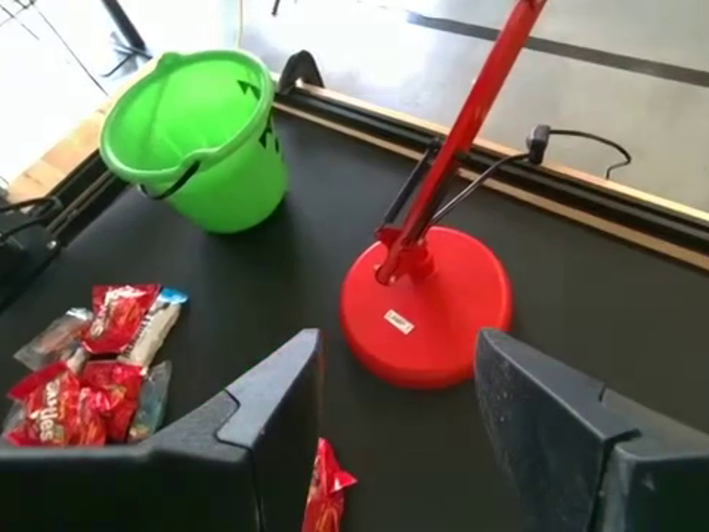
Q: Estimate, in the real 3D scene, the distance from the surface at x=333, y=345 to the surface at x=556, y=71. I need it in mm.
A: 1727
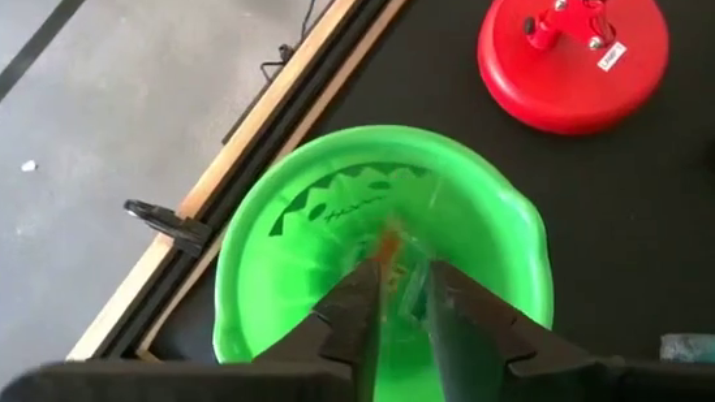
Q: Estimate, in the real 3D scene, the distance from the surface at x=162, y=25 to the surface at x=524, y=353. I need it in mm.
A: 1659
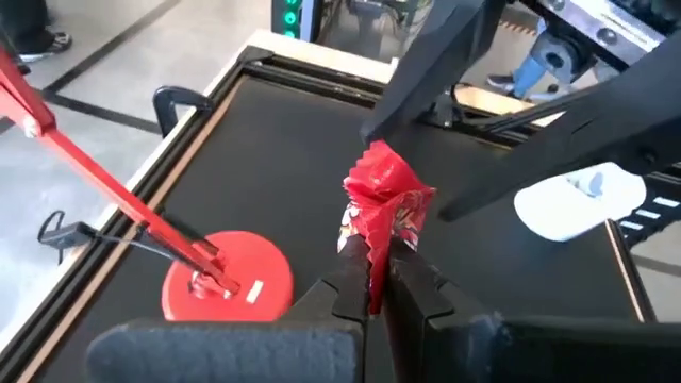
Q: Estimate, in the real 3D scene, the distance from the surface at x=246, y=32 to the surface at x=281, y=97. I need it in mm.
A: 2065
